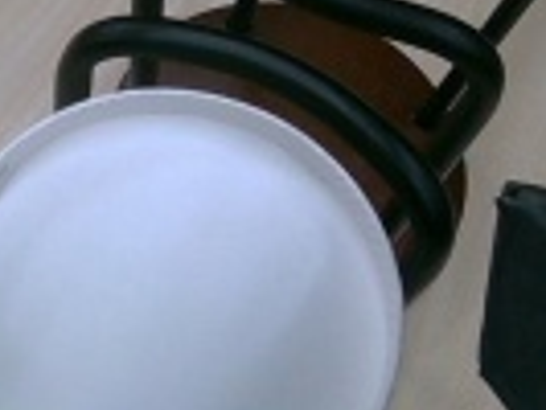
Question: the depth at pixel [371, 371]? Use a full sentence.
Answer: In camera coordinates, pixel [371, 371] has a depth of 111 mm.

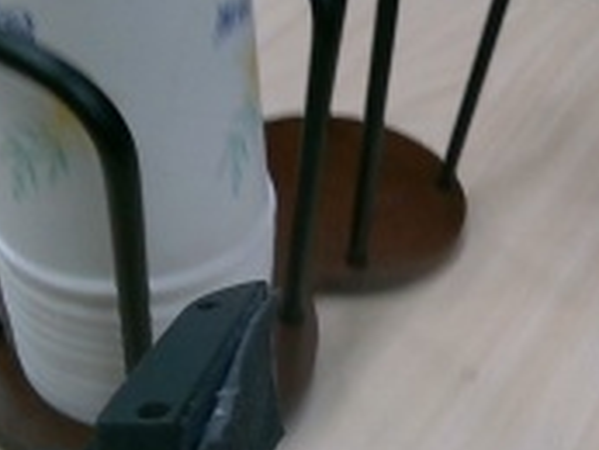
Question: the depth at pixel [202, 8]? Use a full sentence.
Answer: In camera coordinates, pixel [202, 8] has a depth of 156 mm.

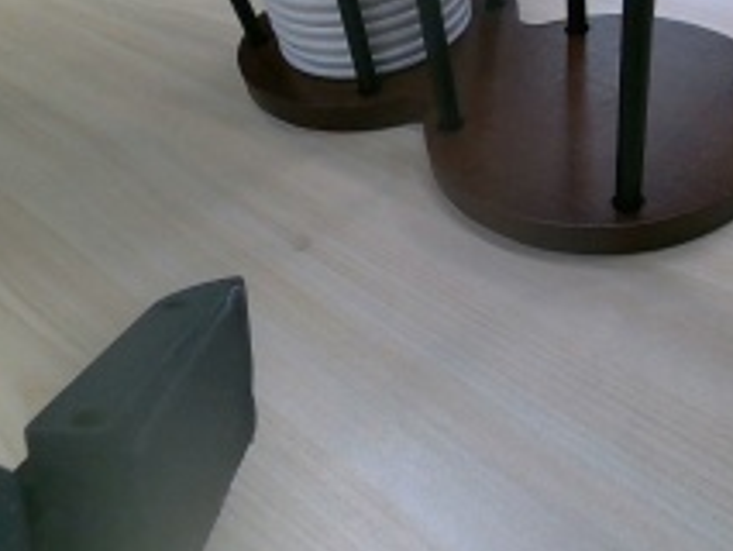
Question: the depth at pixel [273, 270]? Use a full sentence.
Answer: In camera coordinates, pixel [273, 270] has a depth of 219 mm.

